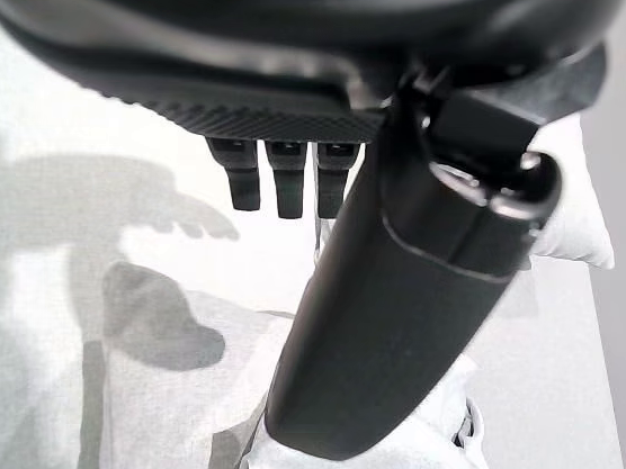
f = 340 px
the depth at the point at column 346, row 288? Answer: 0.06 meters.
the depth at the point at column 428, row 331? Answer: 0.06 meters.
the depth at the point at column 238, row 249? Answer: 0.30 meters.
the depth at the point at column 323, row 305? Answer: 0.07 meters.
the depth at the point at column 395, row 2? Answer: 0.05 meters.
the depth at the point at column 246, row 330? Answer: 0.20 meters.
